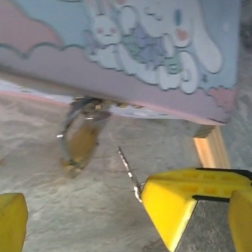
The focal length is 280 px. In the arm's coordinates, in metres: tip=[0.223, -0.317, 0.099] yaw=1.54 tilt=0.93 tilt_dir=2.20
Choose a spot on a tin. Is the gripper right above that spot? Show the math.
Tin: at (104, 14)
Spot straight below the gripper: (11, 173)
Offset right in the picture ≈ -0.002 m
Offset up in the picture ≈ 0.067 m
Picture right, in the arm's axes = (cos(yaw), sin(yaw)) = (cos(1.54), sin(1.54)) = (0.031, 1.000)
Picture up, in the arm's axes = (-sin(yaw), cos(yaw)) = (-1.000, 0.031)
Move = offset right · picture right + offset up · picture up = -0.002 · (0.031, 1.000) + 0.067 · (-1.000, 0.031) = (-0.067, 0.000) m
Goal = tip + move = (0.223, -0.317) + (-0.067, 0.000) = (0.156, -0.317) m
Length of the move = √((-0.067)² + 0.000²) = 0.067 m
Lined up (within 0.02 m)? 0.067 ≥ 0.02, so no
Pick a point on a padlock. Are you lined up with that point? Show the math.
Padlock: at (79, 140)
Spot straight below the gripper: (11, 173)
Offset right in the picture ≈ 0.027 m
Offset up in the picture ≈ 0.018 m
Picture right, in the arm's axes = (cos(yaw), sin(yaw)) = (cos(1.54), sin(1.54)) = (0.031, 1.000)
Picture up, in the arm's axes = (-sin(yaw), cos(yaw)) = (-1.000, 0.031)
Move = offset right · picture right + offset up · picture up = 0.027 · (0.031, 1.000) + 0.018 · (-1.000, 0.031) = (-0.017, 0.028) m
Goal = tip + move = (0.223, -0.317) + (-0.017, 0.028) = (0.206, -0.289) m
Length of the move = √((-0.017)² + 0.028²) = 0.033 m
Lined up (within 0.02 m)? 0.033 ≥ 0.02, so no
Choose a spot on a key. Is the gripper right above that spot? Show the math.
Key: at (128, 169)
Spot straight below the gripper: (11, 173)
Offset right in the picture ≈ 0.090 m
Offset up in the picture ≈ -0.008 m
Picture right, in the arm's axes = (cos(yaw), sin(yaw)) = (cos(1.54), sin(1.54)) = (0.031, 1.000)
Picture up, in the arm's axes = (-sin(yaw), cos(yaw)) = (-1.000, 0.031)
Move = offset right · picture right + offset up · picture up = 0.090 · (0.031, 1.000) + (-0.008) · (-1.000, 0.031) = (0.011, 0.090) m
Goal = tip + move = (0.223, -0.317) + (0.011, 0.090) = (0.234, -0.227) m
Length of the move = √(0.011² + 0.090²) = 0.091 m
Lined up (within 0.02 m)? 0.091 ≥ 0.02, so no
